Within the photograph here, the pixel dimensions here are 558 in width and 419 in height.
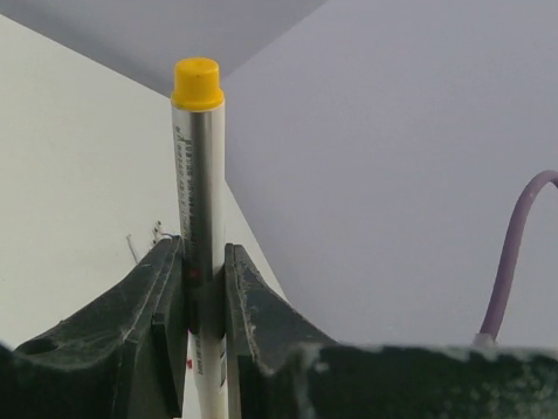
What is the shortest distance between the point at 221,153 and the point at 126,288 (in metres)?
0.03

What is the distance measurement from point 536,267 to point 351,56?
443mm

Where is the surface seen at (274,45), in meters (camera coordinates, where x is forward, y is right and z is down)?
(0.950, -0.011, -0.309)

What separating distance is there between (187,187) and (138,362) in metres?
0.05

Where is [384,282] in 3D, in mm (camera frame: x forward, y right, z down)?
(835, 165, 116)

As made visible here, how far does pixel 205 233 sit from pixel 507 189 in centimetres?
76.5

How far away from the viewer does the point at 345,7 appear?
912 millimetres

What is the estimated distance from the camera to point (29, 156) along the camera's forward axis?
46.1cm

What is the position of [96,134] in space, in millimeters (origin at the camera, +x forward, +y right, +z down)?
(594, -222, -92)

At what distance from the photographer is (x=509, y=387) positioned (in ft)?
0.11

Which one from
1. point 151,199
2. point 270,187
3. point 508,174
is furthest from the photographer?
point 270,187

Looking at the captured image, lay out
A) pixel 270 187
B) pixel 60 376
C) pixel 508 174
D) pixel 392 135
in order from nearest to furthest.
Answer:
pixel 60 376, pixel 508 174, pixel 392 135, pixel 270 187

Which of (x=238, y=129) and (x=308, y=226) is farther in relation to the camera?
(x=238, y=129)

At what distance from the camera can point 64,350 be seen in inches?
2.66

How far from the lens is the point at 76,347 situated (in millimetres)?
70

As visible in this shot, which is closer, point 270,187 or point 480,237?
point 480,237

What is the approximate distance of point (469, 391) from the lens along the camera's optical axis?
1.30 inches

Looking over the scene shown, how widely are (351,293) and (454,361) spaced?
2.726ft

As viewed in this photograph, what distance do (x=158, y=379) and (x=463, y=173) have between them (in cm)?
79.2

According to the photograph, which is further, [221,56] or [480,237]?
[221,56]

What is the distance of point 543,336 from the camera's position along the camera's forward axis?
2.492 feet

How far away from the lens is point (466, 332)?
31.14 inches

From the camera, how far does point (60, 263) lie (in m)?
0.42
